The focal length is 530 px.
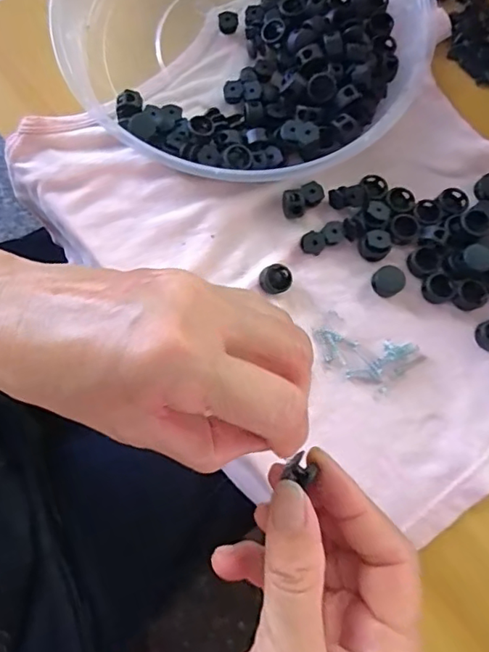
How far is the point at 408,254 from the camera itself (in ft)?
1.073

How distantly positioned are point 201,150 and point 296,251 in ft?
0.275

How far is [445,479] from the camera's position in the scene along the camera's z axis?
304 mm

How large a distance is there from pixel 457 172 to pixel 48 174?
25.9 cm

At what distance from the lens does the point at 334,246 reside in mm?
324

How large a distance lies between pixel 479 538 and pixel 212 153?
10.12 inches

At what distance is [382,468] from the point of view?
305 mm

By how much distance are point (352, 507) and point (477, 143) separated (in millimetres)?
249

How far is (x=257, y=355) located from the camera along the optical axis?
0.584ft

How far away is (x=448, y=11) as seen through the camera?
0.359m

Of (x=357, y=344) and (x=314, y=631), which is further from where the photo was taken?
(x=357, y=344)

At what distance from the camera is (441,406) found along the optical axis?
1.025 ft

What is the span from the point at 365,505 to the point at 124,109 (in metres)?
0.255

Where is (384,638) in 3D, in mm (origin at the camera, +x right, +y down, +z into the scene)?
(47, 106, 201)

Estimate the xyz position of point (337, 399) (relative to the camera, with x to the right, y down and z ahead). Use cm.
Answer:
(5.0, 3.9, 30.7)

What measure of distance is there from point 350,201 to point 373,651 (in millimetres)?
223

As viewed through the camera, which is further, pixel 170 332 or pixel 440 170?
pixel 440 170

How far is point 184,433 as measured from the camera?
0.195 metres

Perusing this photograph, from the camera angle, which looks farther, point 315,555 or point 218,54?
point 218,54

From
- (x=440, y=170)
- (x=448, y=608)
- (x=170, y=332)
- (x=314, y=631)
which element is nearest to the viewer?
(x=170, y=332)

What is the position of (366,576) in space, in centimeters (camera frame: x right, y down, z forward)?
(4.3, 9.0, 21.0)

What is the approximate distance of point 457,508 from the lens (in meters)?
0.301

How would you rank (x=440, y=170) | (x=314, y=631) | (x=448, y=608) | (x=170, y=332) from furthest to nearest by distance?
(x=440, y=170), (x=448, y=608), (x=314, y=631), (x=170, y=332)
